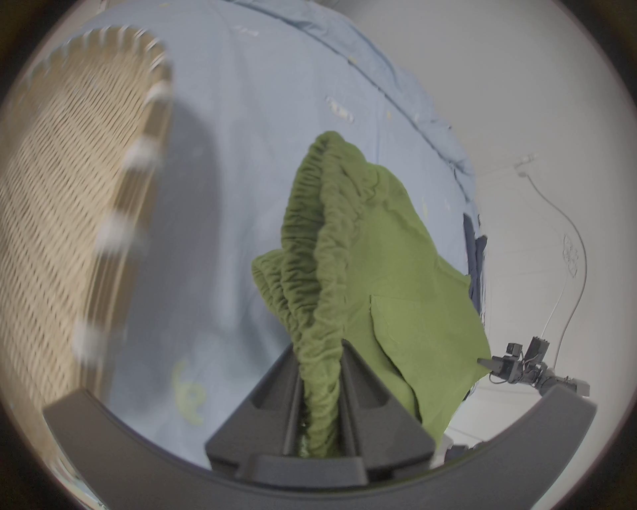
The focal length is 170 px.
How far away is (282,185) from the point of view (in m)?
0.133

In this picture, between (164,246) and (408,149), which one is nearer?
(164,246)

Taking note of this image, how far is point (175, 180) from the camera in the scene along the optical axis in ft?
0.283

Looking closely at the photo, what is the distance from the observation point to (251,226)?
11.4cm

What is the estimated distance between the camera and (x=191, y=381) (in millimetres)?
77

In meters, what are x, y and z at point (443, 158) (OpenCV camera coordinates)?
(0.502, -0.387, 0.531)

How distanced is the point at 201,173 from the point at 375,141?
251mm

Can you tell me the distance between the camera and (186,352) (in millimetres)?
80

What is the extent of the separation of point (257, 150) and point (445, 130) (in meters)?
0.732

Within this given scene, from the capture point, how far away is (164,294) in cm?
7.8

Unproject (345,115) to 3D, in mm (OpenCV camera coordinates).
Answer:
(41, -203, 205)

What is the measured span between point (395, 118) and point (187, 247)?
0.476 m

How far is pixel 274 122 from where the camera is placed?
0.447 feet

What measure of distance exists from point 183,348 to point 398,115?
1.898 feet

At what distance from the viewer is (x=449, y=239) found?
0.371 m

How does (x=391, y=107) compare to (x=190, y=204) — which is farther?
(x=391, y=107)

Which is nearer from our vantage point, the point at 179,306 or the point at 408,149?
the point at 179,306

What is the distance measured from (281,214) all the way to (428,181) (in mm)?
397

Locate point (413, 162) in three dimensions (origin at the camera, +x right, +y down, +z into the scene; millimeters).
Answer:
(207, -200, 314)

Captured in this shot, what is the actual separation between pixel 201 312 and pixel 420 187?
1.291ft

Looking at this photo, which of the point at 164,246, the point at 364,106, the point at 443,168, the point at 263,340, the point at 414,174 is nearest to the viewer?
the point at 164,246

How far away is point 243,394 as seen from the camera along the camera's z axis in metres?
0.093

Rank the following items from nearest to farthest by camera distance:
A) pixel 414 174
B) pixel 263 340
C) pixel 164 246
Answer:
pixel 164 246 < pixel 263 340 < pixel 414 174
